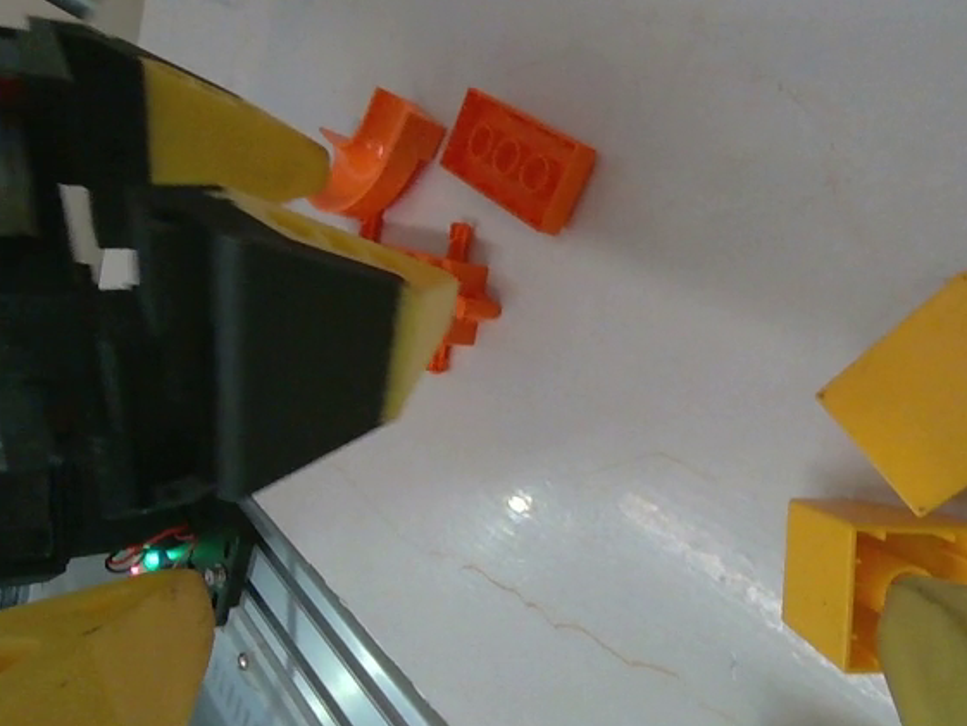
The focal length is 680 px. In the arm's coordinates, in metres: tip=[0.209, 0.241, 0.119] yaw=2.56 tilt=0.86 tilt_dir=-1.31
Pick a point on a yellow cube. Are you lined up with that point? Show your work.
Yellow cube: pixel (962, 385)
Going straight down, the gripper lands at: (794, 524)
Gap right in the picture ≈ 0.039 m
Gap up in the picture ≈ 0.032 m
Picture right, in the arm's axes = (cos(yaw), sin(yaw)) = (cos(2.56), sin(2.56)) = (-0.836, 0.549)
Picture up, in the arm's axes = (-sin(yaw), cos(yaw)) = (-0.549, -0.836)
Move = gap right · picture right + gap up · picture up = 0.039 · (-0.836, 0.549) + 0.032 · (-0.549, -0.836) = (-0.050, -0.005) m
Target = tip + move = (0.209, 0.241) + (-0.050, -0.005) = (0.159, 0.236) m
Distance to move = √((-0.050)² + (-0.005)²) = 0.050 m
Lined up (within 0.02 m)? 0.050 ≥ 0.02, so no
